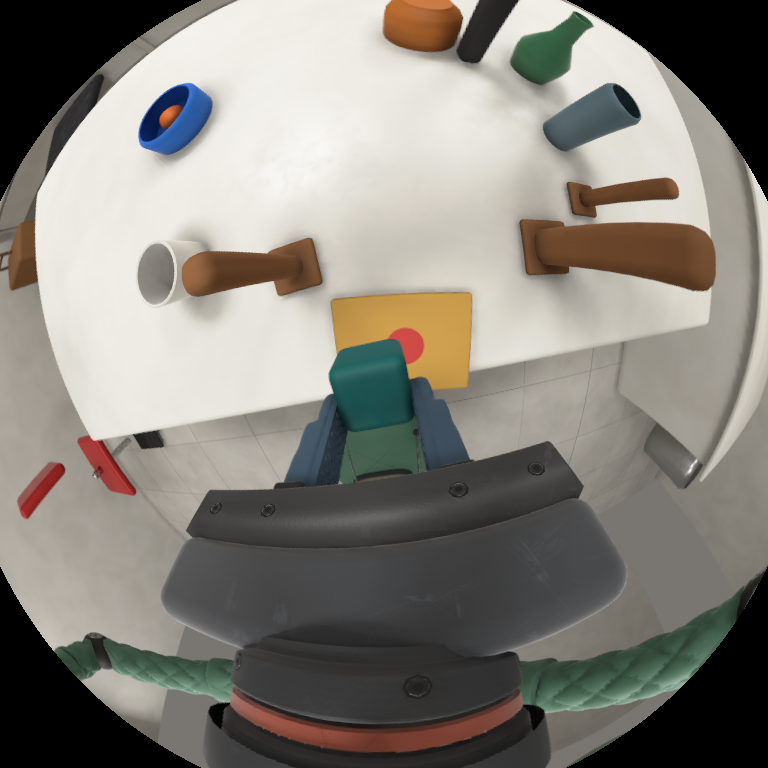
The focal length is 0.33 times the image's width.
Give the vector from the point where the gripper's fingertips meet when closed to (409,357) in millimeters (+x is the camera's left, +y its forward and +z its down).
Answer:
(-33, 143, -40)

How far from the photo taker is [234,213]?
22.1 cm

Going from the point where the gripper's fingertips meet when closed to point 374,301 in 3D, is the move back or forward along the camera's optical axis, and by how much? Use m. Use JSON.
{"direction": "forward", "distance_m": 0.115}

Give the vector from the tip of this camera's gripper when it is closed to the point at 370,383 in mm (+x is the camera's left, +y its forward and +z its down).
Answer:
(3, -29, -10)

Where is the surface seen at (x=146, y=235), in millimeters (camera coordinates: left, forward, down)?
(346, 211, -216)

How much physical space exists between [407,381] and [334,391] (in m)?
0.04

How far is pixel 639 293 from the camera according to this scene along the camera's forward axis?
0.26 meters

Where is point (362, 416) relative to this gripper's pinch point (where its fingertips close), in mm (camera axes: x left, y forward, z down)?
(8, -21, 7)

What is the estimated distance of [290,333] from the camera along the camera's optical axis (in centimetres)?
29.0

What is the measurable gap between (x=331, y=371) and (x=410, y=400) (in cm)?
4.3

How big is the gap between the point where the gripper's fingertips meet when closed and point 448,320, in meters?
0.17

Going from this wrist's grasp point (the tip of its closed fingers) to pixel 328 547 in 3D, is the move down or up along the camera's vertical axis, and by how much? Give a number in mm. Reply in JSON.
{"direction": "down", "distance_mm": 28}

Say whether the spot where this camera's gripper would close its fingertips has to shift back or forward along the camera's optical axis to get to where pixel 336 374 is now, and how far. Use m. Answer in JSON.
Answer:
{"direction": "back", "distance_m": 0.030}

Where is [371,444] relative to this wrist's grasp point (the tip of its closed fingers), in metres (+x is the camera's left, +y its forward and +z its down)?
(0.050, 0.913, 0.247)

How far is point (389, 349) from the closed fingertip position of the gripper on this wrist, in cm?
3.5

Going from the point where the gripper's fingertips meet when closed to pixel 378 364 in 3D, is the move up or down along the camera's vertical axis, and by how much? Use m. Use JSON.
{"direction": "up", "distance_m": 0.019}

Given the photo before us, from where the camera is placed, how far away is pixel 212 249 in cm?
23.7

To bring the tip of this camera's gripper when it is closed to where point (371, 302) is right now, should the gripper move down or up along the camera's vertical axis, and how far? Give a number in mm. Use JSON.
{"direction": "up", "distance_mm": 98}

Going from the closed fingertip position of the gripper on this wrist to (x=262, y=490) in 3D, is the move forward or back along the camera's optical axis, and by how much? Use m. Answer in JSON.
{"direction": "back", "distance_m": 0.086}

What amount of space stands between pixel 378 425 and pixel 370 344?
0.152 ft
